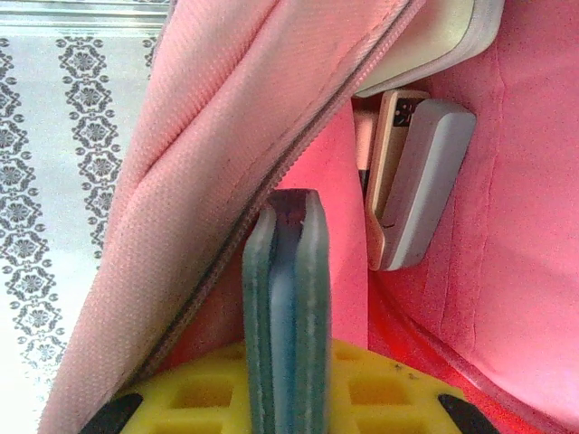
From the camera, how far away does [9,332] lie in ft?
1.893

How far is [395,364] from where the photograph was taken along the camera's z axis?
0.074 metres

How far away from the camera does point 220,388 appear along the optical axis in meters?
0.070

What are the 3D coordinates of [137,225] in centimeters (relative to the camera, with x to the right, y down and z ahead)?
(-2.8, 0.1, 6.6)

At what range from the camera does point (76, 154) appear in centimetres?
60.1

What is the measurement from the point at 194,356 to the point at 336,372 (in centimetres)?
3.2

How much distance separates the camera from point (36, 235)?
1.922 feet

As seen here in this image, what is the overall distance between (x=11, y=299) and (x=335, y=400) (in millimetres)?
701

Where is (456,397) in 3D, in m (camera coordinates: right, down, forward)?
(0.030, 0.031, 0.063)

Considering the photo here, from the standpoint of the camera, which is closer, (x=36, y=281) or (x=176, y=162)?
(x=176, y=162)

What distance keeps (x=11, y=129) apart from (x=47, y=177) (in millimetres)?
90

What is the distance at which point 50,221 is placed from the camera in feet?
1.941

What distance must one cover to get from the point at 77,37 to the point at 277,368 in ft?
2.371

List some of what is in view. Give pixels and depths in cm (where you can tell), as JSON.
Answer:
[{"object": "thin teal book", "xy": [284, 298], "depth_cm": 5.7}, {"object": "student bag", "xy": [226, 117]}]

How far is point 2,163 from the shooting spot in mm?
566

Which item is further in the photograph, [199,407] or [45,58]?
[45,58]

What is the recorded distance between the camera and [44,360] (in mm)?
594

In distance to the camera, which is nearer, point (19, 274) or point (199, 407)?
point (199, 407)
